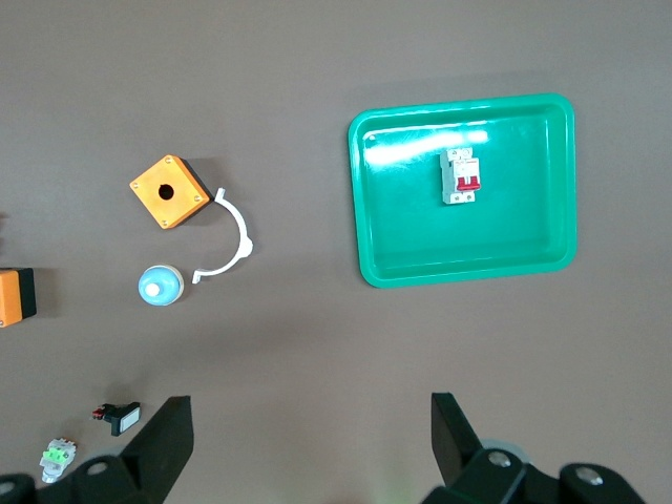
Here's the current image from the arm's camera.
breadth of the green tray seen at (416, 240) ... 33.0 cm
